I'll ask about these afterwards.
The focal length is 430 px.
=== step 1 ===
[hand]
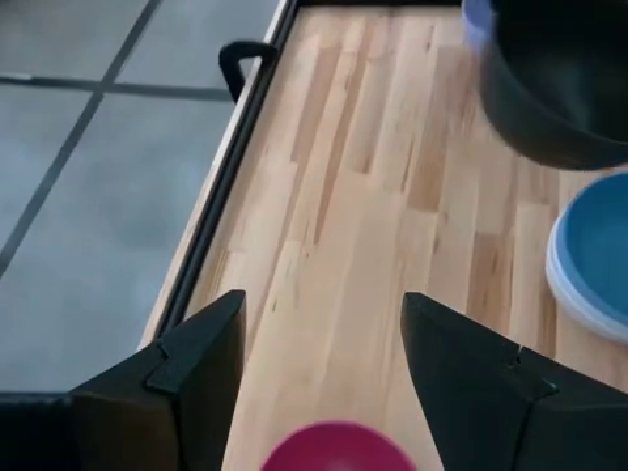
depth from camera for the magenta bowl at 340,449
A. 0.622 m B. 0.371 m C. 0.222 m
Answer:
B
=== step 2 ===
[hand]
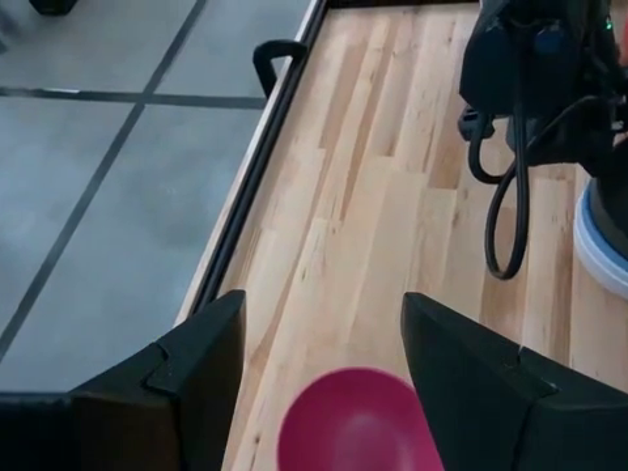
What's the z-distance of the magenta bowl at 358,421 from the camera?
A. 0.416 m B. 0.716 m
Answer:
A
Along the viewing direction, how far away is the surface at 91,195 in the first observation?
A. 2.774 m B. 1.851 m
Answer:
B
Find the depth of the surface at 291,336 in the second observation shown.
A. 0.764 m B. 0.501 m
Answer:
B
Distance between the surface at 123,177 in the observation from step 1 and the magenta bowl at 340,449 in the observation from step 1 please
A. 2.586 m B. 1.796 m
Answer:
B
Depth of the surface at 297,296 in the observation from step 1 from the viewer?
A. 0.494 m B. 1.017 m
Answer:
A
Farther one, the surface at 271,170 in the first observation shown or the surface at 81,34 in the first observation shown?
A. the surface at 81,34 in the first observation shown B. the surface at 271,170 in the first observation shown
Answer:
A
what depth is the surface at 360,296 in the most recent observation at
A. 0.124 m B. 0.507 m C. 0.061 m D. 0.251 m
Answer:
B
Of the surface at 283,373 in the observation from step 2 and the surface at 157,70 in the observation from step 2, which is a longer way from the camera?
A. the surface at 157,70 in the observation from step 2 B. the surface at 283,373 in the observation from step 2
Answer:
A
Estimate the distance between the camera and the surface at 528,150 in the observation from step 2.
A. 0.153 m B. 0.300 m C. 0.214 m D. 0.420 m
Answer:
B
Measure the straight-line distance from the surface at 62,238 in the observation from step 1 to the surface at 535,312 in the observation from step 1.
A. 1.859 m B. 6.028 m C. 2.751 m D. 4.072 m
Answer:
A
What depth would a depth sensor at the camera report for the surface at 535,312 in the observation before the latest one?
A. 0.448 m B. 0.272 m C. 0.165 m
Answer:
A
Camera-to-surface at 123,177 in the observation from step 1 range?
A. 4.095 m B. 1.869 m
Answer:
B
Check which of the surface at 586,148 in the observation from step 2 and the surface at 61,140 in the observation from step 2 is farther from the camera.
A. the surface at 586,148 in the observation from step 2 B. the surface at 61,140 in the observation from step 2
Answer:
B
